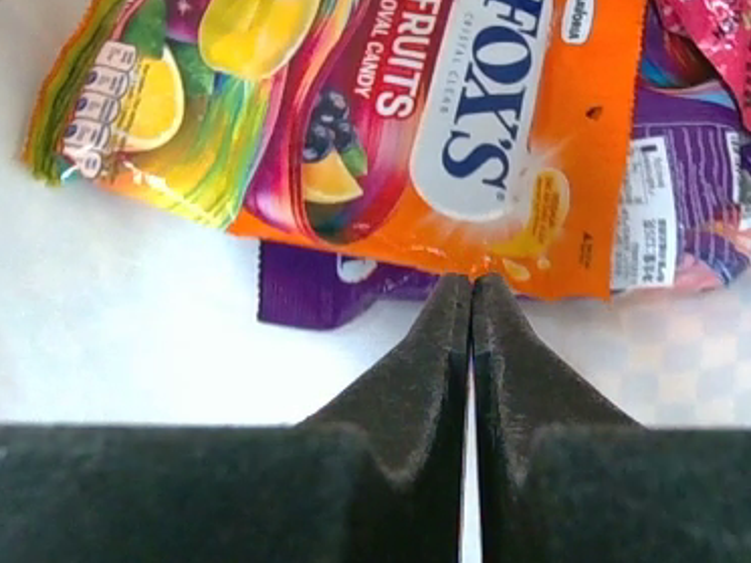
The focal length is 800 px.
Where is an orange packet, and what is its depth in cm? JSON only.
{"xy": [313, 59], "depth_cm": 24.7}
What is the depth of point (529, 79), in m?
0.257
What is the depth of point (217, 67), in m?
0.238
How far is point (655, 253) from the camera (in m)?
0.247
